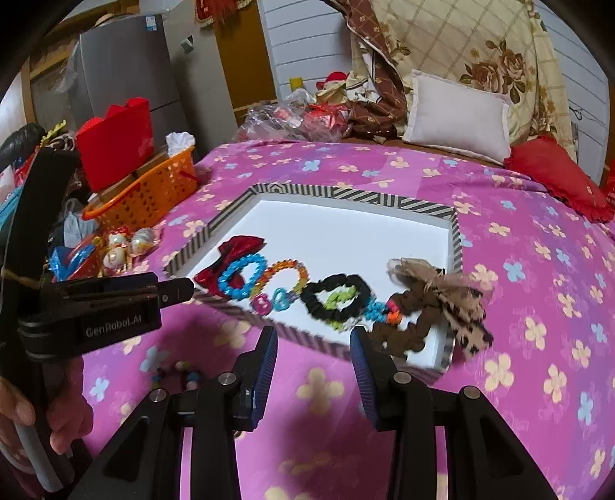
What's the distance to point column 494, row 270 from the camera position? No need to be exact.
~231 millimetres
How far is point column 494, row 270 away from point column 235, row 175? No need to be exact.
~579 millimetres
How far from the camera would you say point column 235, row 175 is? No need to be exact.
~548 millimetres
Need depth of point column 430, row 170 from the camera. No need to be exact.
~420 millimetres
Let me know the depth of point column 437, row 351. No need to be exact.
~176 millimetres
In this picture, how far from the camera is point column 135, row 324? No need to be exact.
~94 millimetres
